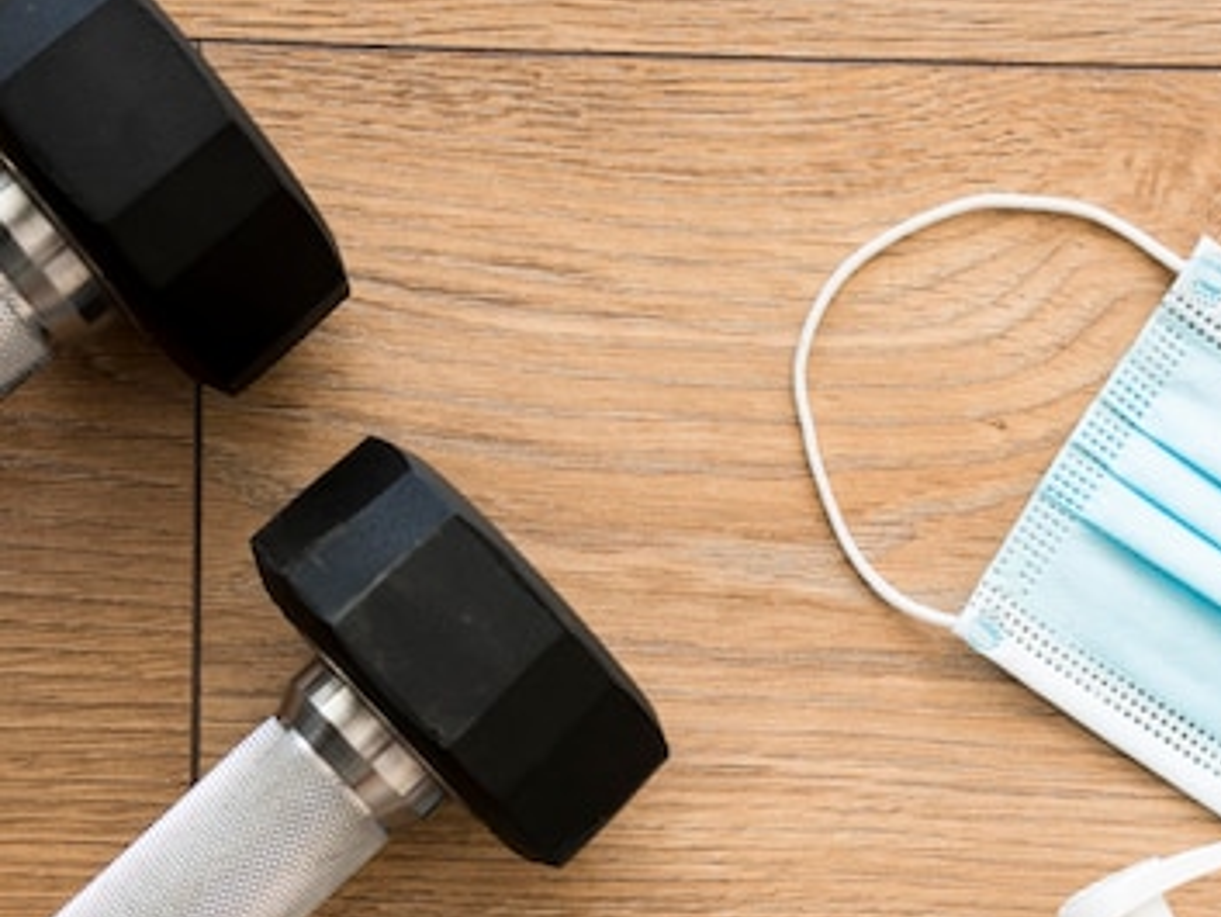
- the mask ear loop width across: 7.7 cm.
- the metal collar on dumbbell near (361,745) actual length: 3.6 cm.
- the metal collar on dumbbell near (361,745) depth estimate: 70.8 cm.
